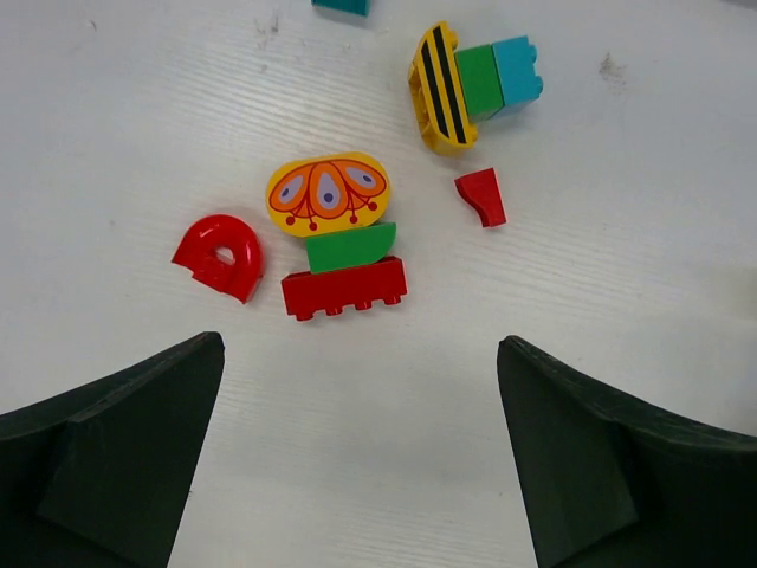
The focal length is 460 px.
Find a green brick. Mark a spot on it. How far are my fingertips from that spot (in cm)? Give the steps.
Where the fingertips would meet: pixel (356, 343), depth ~ 14.9 cm
Green brick: pixel (477, 65), depth ~ 23.1 cm
Forward = object depth - fingertip depth = 23.1 - 14.9 = 8.2 cm
Right of the fingertips ~ 5.7 cm
Down from the fingertips ~ -13.0 cm
Distance = sqrt(forward**2 + right**2 + down**2) = sqrt(8.2**2 + 5.7**2 + (-13.0)**2) = 16.4 cm
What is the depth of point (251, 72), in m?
0.25
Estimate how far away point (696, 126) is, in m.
0.27
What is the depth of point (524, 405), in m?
0.12
